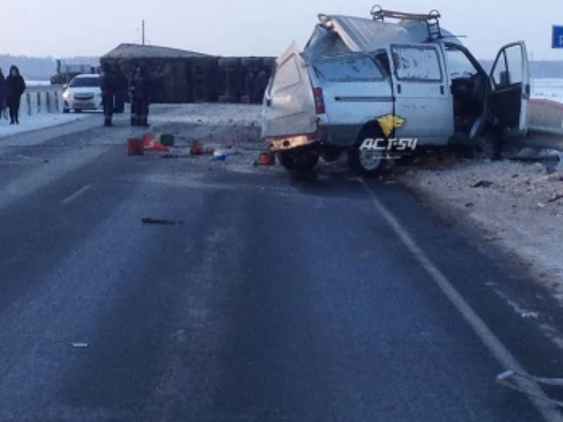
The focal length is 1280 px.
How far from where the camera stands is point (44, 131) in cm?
3719

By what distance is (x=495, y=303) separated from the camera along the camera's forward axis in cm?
1030

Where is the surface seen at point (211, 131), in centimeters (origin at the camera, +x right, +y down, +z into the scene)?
(-196, -220, 3549)

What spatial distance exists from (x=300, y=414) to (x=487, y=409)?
104 centimetres

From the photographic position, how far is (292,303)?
10254 mm

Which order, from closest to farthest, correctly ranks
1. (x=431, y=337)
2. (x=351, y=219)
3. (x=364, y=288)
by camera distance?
1. (x=431, y=337)
2. (x=364, y=288)
3. (x=351, y=219)

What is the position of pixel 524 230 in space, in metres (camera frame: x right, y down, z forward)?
(2.81, 0.22, 14.91)

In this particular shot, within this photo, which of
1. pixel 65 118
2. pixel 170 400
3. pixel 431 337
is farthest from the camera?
pixel 65 118

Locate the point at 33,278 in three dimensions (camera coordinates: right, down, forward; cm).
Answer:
(-219, 60, 1124)

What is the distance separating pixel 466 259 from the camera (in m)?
12.7

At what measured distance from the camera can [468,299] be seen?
411 inches

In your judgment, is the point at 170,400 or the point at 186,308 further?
the point at 186,308

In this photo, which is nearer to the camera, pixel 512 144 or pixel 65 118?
pixel 512 144

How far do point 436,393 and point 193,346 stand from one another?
1869 mm

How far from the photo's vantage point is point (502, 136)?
22.7m

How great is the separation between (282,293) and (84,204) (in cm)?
718

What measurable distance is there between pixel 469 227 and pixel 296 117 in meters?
6.22

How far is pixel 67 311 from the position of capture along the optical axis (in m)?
9.79

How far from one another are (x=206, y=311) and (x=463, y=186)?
10.8 metres

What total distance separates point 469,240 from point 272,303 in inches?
176

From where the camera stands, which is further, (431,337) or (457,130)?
(457,130)

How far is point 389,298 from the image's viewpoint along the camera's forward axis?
10514 millimetres

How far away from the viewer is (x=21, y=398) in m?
7.26
